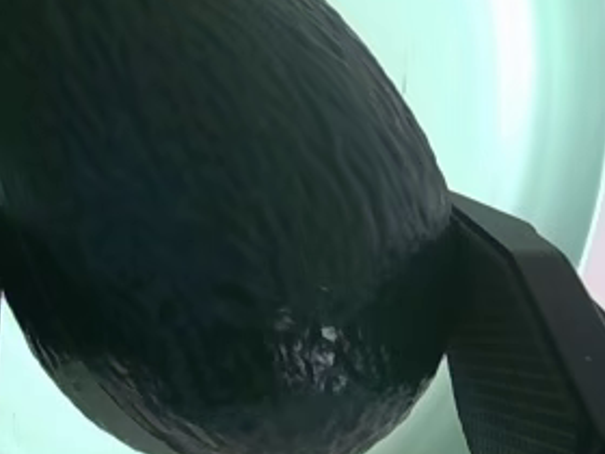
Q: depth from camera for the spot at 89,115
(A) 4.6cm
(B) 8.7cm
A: (B)
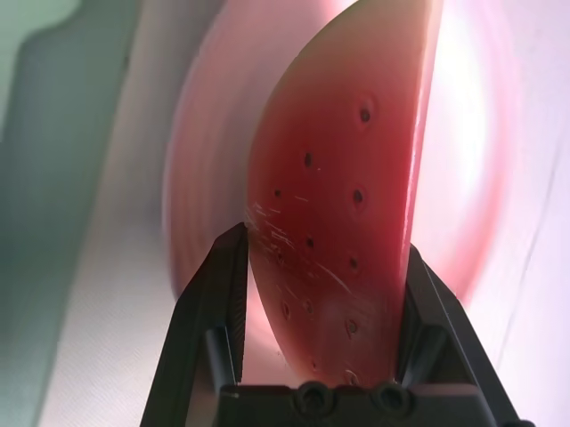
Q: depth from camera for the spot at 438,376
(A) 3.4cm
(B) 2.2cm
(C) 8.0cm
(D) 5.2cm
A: (C)
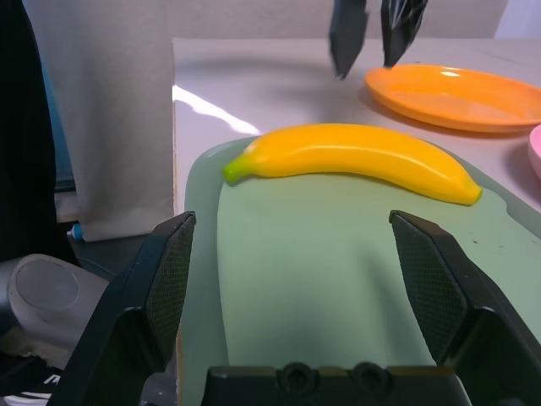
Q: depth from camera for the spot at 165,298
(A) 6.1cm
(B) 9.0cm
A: (B)
